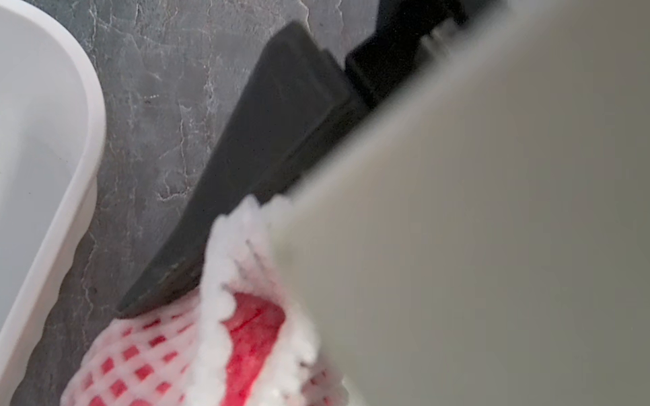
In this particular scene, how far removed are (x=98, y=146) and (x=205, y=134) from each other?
0.091 m

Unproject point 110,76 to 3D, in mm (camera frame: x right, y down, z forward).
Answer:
(-110, -62, 222)

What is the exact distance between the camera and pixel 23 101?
182 mm

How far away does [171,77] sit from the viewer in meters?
0.234

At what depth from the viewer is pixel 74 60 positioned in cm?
15.0

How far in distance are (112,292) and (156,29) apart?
13.7 centimetres

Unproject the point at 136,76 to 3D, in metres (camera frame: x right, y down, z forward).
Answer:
(-0.098, -0.062, 0.227)

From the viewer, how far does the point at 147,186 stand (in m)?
0.209

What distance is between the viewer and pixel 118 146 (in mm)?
211

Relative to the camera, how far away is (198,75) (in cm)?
24.0

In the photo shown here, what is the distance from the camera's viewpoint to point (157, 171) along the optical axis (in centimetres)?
21.4

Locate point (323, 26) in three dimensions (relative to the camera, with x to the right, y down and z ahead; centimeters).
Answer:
(-0.4, -9.3, 27.9)

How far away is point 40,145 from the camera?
19.1 cm

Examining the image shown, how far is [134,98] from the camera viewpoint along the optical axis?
0.731ft
